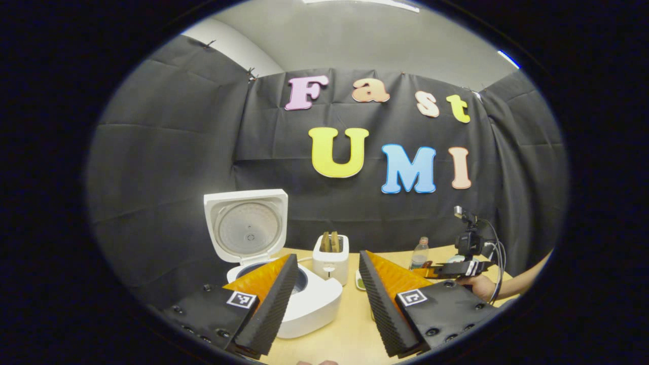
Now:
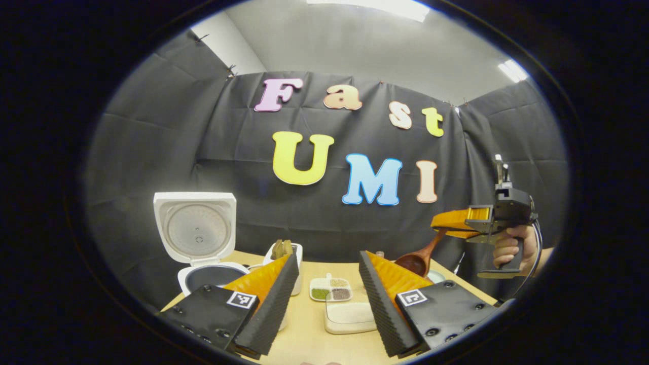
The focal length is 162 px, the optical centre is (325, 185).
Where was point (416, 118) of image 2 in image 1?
[442, 106]
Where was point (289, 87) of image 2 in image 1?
[315, 84]
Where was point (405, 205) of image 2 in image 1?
[442, 191]
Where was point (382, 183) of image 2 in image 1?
[418, 171]
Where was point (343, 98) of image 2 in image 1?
[370, 91]
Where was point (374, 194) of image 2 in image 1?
[411, 183]
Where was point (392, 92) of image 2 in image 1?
[415, 82]
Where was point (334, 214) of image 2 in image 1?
[375, 204]
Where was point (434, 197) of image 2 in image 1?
[468, 183]
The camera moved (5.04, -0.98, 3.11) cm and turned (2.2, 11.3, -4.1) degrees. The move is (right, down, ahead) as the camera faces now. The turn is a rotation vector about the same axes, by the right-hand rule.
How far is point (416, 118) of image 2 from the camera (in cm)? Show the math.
Match in image 1: (442, 106)
Lens distortion: too large to triangulate
Depth ≈ 93.3 cm
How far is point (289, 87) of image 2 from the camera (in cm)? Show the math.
Match in image 1: (315, 84)
Lens distortion: too large to triangulate
Depth ≈ 90.5 cm
